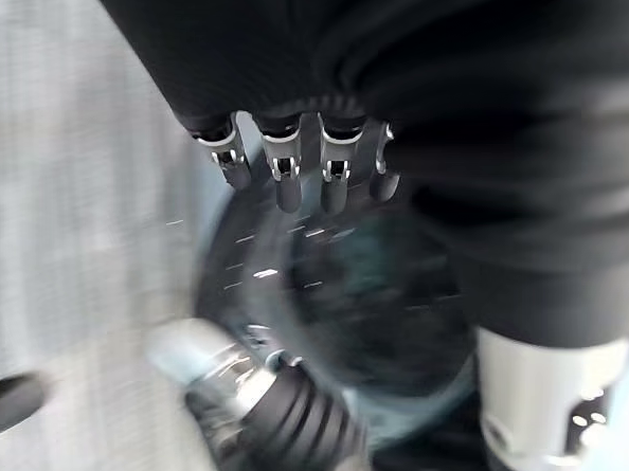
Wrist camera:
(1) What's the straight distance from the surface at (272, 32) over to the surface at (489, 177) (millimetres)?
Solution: I get 47 millimetres.
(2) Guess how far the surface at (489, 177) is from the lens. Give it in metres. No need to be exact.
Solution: It's about 0.05 metres away.
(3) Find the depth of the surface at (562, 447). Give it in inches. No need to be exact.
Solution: Roughly 3 inches from the viewpoint.
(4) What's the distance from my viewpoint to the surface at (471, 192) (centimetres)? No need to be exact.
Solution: It's 6 centimetres away.
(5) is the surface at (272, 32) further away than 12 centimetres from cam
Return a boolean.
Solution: False
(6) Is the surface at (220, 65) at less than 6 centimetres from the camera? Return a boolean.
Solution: False
